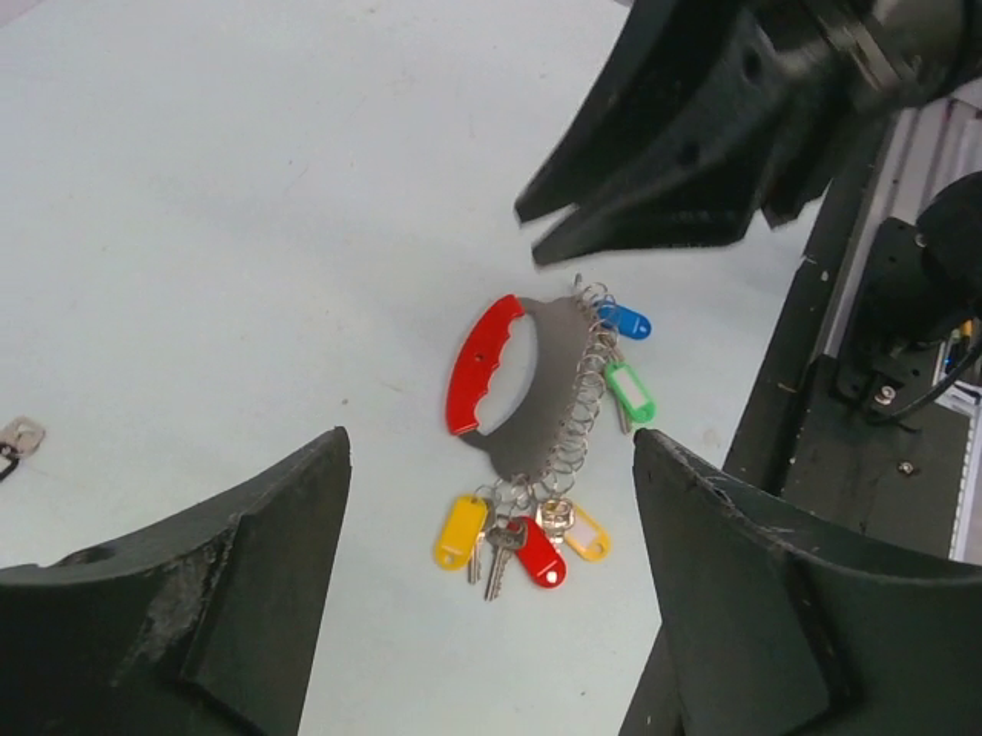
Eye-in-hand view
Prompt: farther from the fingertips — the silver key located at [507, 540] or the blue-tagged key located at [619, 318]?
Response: the blue-tagged key

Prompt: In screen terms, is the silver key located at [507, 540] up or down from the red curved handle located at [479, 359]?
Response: down

